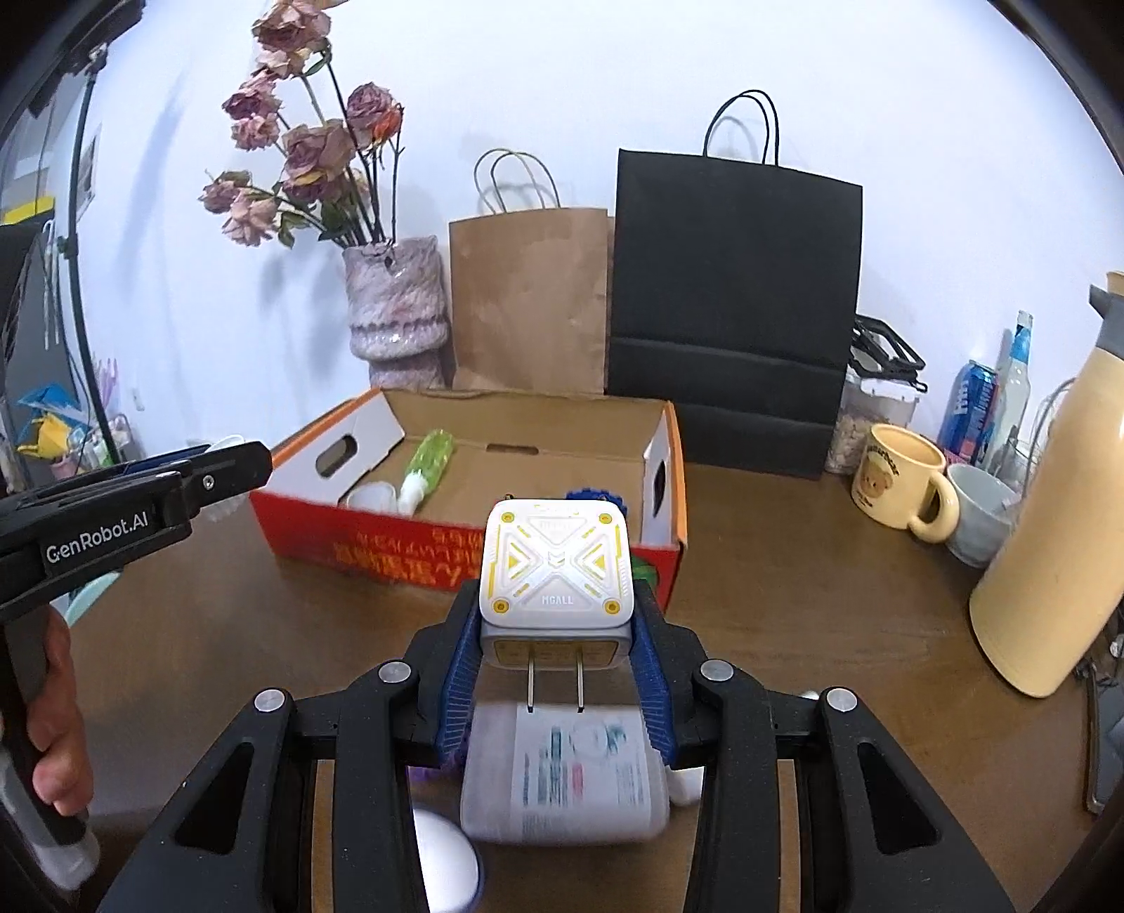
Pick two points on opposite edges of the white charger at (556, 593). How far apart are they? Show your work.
Real size ≈ 4.7 cm
Edges: (555, 669), (558, 500)
Apparent size = sqrt((558 - 555)^2 + (669 - 500)^2) = 169 px
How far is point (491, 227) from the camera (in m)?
0.436
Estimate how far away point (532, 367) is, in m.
0.483
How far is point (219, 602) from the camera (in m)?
0.254
